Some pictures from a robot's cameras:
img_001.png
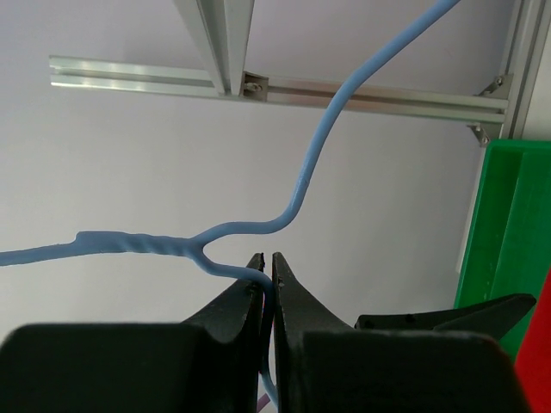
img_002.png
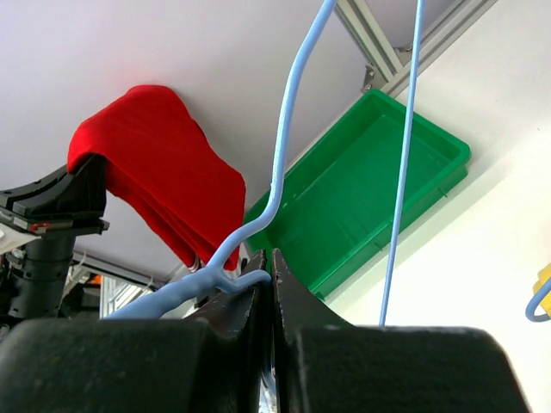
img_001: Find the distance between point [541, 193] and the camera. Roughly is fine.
The depth is 0.52 metres.
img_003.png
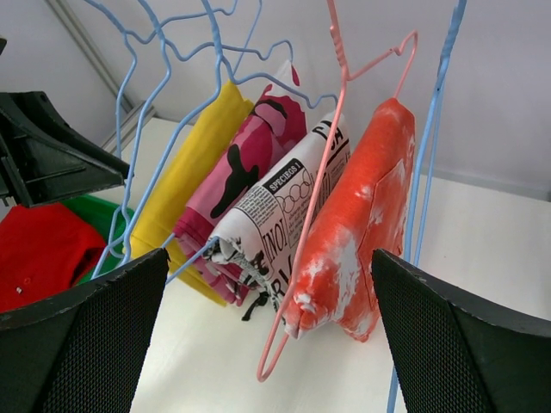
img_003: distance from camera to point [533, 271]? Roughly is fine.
The depth is 0.52 metres.
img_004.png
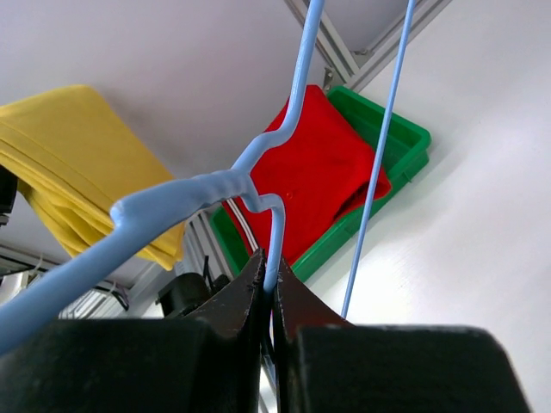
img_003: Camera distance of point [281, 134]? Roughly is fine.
About 0.45 metres.
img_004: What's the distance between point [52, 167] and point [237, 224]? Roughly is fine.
My estimate is 0.33 metres.
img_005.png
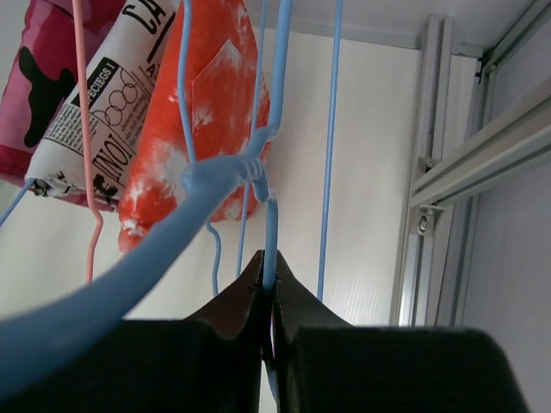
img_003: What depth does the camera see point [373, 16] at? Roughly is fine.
Its depth is about 0.50 metres.
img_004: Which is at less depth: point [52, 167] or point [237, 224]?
Pretty sure it's point [52, 167].
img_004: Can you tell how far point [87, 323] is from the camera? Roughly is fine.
0.03 metres.
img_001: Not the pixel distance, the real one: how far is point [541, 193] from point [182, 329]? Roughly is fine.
Looks like 0.64 metres.
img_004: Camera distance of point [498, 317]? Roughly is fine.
About 0.38 metres.
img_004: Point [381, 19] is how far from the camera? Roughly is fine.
The camera is 0.68 metres from point [381, 19].
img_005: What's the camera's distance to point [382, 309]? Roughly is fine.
0.52 metres from the camera.
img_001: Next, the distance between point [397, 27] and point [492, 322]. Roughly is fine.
About 0.53 metres.
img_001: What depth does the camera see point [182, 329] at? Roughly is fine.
Looks like 0.03 metres.
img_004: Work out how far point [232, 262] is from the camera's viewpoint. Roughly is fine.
Maybe 0.59 metres.
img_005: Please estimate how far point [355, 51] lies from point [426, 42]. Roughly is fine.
The distance is about 0.12 metres.
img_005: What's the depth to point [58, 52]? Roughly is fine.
About 0.33 metres from the camera.
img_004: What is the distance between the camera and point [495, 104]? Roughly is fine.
I'd estimate 0.50 metres.
